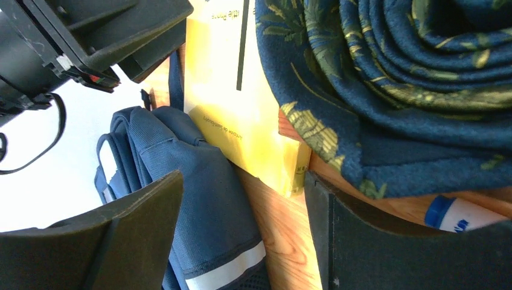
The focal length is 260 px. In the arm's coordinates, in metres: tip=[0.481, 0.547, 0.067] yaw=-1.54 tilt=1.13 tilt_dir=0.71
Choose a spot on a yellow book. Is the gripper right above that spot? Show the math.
Yellow book: at (232, 107)
Spot straight below the gripper: (260, 174)
Gap right in the image ~ -0.028 m
Gap up in the image ~ 0.041 m
Image right, in the arm's axes = (cos(yaw), sin(yaw)) = (cos(-1.54), sin(-1.54)) = (0.031, -1.000)
Image up, in the arm's axes = (-sin(yaw), cos(yaw)) = (1.000, 0.031)
Move = gap right * image right + gap up * image up = -0.028 * (0.031, -1.000) + 0.041 * (1.000, 0.031) = (0.040, 0.029) m
Target = tip + move = (0.481, 0.547) + (0.040, 0.029) = (0.521, 0.576) m
Length of the move = sqrt(0.040**2 + 0.029**2) = 0.049 m
Lined up (within 0.02 m)? 0.049 >= 0.02, so no
